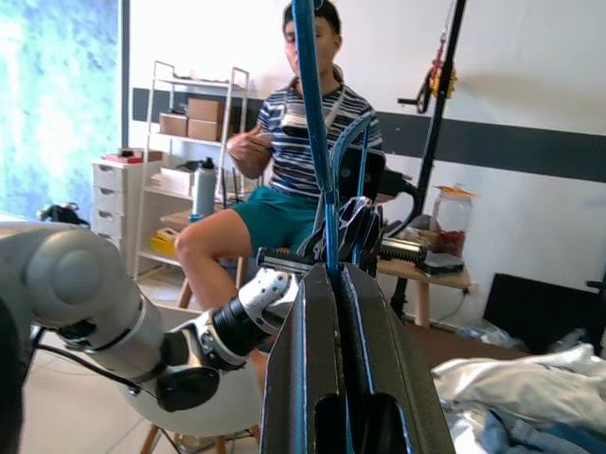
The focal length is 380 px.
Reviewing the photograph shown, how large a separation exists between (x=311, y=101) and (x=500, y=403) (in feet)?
1.83

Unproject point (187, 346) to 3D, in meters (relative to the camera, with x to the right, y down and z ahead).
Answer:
(-0.114, 0.124, 0.368)

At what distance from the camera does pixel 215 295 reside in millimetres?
1147

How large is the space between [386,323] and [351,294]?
1.2 cm

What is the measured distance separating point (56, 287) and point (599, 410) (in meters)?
0.64

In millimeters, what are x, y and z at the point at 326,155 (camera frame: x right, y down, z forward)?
(6, -17, 99)

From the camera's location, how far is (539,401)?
49.8 centimetres

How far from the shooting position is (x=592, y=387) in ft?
1.70

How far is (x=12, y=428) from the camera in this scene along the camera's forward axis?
0.24m

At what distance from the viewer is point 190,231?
1171 mm

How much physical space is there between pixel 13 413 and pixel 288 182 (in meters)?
1.12

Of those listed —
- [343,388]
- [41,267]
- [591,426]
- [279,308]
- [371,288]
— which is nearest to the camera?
[343,388]

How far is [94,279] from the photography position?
0.868 feet

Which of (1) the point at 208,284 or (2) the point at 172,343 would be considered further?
(1) the point at 208,284

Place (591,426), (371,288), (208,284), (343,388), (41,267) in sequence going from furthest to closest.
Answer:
(208,284)
(591,426)
(41,267)
(371,288)
(343,388)

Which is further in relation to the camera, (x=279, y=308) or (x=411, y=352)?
(x=279, y=308)

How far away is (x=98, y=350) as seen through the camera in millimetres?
299

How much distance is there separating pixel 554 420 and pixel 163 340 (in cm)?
50.0

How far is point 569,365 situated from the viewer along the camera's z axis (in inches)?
21.93

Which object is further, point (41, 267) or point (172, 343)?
point (172, 343)

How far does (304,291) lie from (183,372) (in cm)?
31.7

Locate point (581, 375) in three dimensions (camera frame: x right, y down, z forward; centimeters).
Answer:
(40.5, 22.6, 54.4)

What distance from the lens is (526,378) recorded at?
51.8 centimetres
